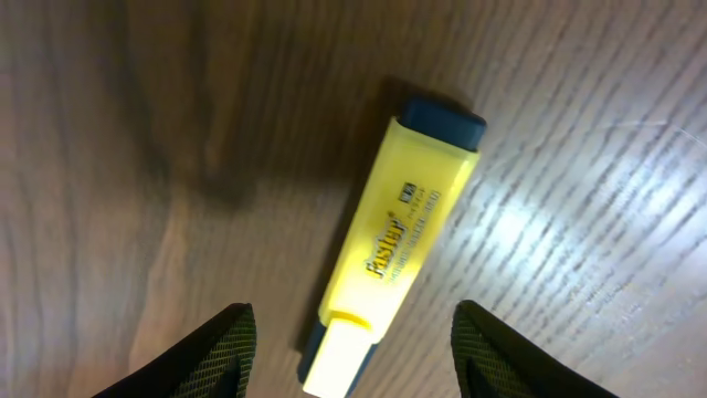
measured depth of the yellow highlighter located at (400, 237) - 104 mm
lateral and vertical TCP move to the yellow highlighter located at (400, 237) - right by 15 mm, then up by 17 mm
